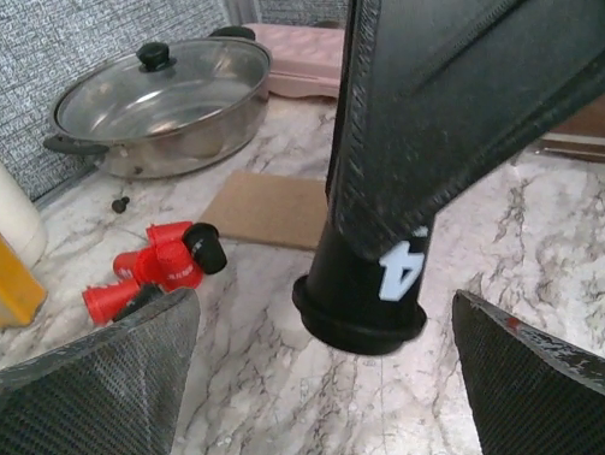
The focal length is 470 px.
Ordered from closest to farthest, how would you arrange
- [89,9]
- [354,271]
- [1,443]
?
[1,443]
[354,271]
[89,9]

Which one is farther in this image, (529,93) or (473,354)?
(473,354)

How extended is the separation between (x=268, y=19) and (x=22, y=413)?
83.9 cm

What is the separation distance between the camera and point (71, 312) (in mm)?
434

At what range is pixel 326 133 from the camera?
0.596 meters

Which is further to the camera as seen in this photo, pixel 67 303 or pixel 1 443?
pixel 67 303

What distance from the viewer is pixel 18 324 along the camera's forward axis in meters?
0.426

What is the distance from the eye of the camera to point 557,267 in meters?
0.377

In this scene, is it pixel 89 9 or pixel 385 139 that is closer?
pixel 385 139

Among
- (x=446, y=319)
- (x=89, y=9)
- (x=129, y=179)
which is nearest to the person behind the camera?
(x=446, y=319)

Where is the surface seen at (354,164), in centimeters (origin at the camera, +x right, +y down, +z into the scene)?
(1.1, -1.3, 10.0)

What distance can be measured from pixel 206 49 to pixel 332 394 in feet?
1.700

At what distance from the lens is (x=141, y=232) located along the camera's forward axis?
505mm

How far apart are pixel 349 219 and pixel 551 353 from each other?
4.9 cm

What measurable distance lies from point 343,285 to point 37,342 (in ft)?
1.284

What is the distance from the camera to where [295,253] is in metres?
0.443

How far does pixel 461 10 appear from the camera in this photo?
87 millimetres

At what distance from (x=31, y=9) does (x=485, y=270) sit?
23.53 inches

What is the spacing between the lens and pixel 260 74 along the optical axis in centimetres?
61.9

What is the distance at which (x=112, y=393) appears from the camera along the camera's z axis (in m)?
0.093

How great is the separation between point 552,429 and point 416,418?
24.6 cm

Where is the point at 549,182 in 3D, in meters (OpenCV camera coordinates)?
(0.247, -0.045, 0.458)

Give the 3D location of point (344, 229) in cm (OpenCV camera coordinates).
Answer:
(0.9, 0.0, 10.5)
